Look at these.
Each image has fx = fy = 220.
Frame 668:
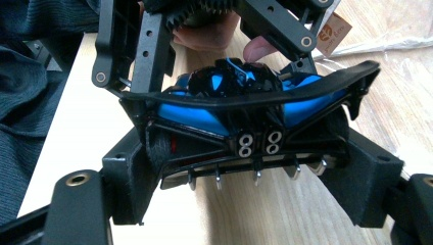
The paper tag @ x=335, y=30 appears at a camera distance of 16.4cm.
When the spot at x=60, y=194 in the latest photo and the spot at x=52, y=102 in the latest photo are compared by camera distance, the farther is the spot at x=52, y=102 in the latest photo.
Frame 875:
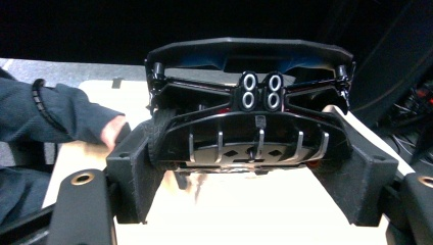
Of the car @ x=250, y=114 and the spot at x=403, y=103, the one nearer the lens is the car @ x=250, y=114.
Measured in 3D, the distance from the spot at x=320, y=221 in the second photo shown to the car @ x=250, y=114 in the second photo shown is 42.2cm.
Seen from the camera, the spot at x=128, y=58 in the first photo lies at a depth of 12.0cm.
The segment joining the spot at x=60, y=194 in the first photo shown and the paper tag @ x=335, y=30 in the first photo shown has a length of 18.9cm.
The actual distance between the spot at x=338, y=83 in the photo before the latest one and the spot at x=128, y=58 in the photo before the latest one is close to 10.3cm.
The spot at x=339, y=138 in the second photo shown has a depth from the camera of 7.6cm.
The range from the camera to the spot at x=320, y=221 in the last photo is 40.4cm.
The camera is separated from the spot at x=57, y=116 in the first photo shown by 19.8cm.
